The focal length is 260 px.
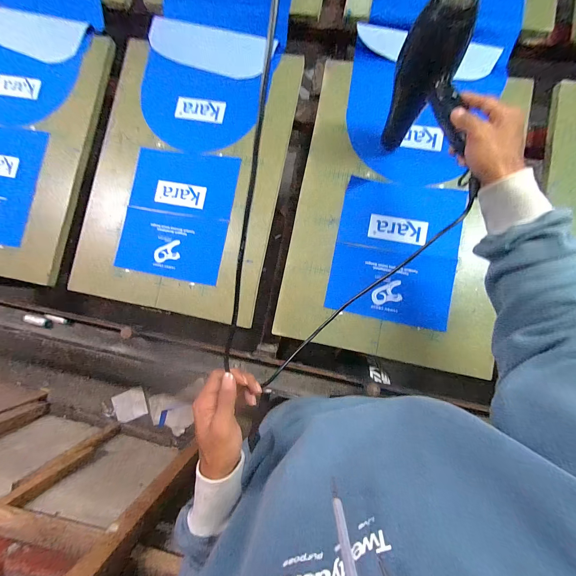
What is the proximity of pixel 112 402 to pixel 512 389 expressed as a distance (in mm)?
1709

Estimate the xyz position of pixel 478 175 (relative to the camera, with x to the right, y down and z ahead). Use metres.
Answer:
(0.245, -0.144, 0.332)

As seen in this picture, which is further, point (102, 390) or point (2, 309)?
point (102, 390)

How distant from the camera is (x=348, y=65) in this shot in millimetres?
567

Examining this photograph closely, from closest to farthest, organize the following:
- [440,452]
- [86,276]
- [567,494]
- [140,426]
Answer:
[567,494]
[440,452]
[86,276]
[140,426]

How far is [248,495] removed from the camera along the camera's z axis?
325mm

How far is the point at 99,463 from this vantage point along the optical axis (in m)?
1.132

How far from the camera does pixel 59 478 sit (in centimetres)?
100.1

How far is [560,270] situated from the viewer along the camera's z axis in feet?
0.940

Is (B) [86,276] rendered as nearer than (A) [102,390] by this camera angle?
Yes

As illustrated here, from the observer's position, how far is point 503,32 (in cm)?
54.9

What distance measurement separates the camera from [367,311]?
540 millimetres

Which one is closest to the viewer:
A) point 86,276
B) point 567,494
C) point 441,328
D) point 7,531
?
point 567,494

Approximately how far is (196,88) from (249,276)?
18.73 inches

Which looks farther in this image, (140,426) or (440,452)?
(140,426)

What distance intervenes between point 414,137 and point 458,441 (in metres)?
0.577

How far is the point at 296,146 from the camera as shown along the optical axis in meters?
0.669

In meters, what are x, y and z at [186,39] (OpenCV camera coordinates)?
(-0.251, -0.613, 0.636)

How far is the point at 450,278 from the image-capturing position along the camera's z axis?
0.527m

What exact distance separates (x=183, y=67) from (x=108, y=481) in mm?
1510

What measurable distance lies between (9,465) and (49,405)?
41.5cm

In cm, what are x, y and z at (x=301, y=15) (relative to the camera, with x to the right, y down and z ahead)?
(3.3, -64.6, 61.2)

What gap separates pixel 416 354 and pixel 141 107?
2.778 ft
